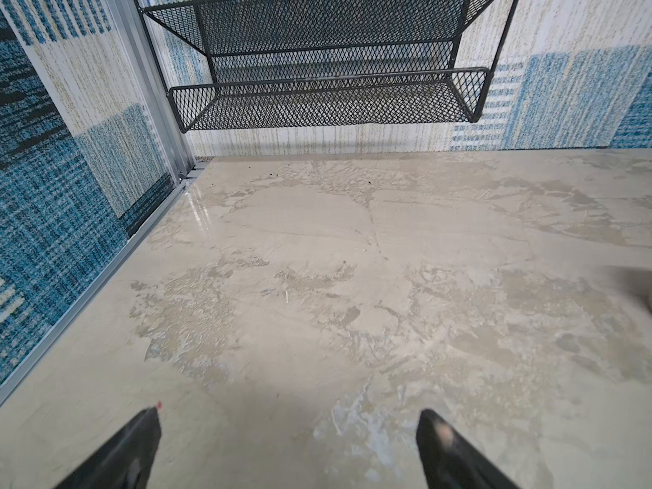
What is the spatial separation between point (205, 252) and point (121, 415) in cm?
14.7

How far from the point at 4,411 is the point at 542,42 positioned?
61.7 cm

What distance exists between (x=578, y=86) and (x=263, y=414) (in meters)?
0.500

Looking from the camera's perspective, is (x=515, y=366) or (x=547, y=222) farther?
(x=547, y=222)

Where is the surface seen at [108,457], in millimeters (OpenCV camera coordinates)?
(-54, 50, 62)

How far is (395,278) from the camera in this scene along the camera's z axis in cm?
24.8

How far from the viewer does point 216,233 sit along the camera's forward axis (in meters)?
0.298

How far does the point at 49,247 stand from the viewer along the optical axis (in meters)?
0.256

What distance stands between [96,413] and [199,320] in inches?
3.30

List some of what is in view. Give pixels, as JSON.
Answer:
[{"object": "black mesh shelf rack", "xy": [329, 99]}]

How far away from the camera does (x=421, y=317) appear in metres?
0.221

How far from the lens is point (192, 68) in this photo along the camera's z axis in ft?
1.202

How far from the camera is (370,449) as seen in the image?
0.525 feet

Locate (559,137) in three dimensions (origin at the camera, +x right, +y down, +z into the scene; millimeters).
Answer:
(315, -138, 421)

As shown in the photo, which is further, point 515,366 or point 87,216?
point 87,216

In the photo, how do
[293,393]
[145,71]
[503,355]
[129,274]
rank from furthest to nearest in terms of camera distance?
[145,71] → [129,274] → [503,355] → [293,393]

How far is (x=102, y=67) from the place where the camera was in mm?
308

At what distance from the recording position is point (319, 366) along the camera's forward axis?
0.192 meters
